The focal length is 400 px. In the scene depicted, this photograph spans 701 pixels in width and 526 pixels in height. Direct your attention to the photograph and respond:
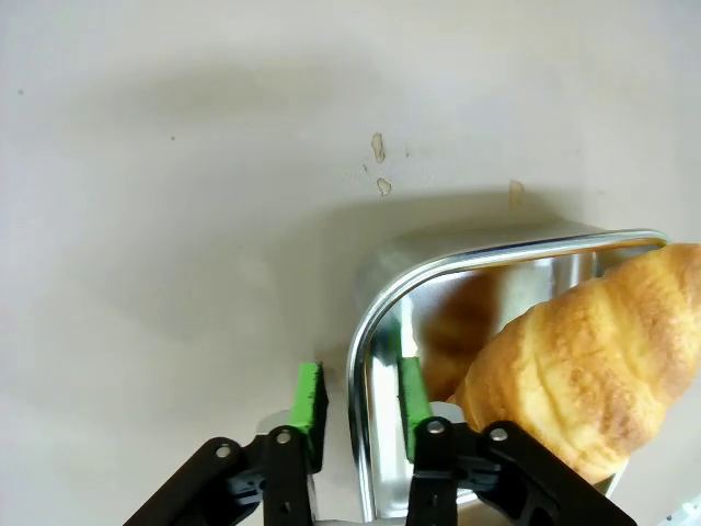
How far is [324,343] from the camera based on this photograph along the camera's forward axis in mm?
158

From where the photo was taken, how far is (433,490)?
77mm

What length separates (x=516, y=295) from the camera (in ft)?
0.52

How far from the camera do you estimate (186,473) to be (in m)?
0.08

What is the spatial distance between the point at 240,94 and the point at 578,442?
15.4cm

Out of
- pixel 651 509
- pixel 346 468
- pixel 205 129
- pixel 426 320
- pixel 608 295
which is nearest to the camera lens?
pixel 608 295

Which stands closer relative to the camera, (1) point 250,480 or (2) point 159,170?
(1) point 250,480

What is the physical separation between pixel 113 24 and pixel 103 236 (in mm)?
80

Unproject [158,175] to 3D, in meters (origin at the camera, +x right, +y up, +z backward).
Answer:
(-0.068, 0.033, -0.127)

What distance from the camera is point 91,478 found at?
0.548 ft

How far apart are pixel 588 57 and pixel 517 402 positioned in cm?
14.4

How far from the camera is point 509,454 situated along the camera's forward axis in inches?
3.33

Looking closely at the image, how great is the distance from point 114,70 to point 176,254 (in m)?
0.07

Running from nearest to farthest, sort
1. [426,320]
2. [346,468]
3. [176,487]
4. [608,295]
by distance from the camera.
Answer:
[176,487] < [608,295] < [426,320] < [346,468]

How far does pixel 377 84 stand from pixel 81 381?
0.581ft

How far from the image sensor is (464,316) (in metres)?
0.16

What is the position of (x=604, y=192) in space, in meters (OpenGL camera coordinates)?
(0.116, 0.035, -0.155)

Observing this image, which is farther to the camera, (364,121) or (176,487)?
(364,121)

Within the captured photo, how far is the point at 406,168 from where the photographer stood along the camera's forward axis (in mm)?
139

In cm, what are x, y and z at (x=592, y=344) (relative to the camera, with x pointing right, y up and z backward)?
(6.7, -2.1, -9.6)

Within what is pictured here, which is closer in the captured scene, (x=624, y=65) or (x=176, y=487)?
(x=176, y=487)

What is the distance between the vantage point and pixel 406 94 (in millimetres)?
131

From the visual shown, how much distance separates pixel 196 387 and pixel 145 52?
0.13m
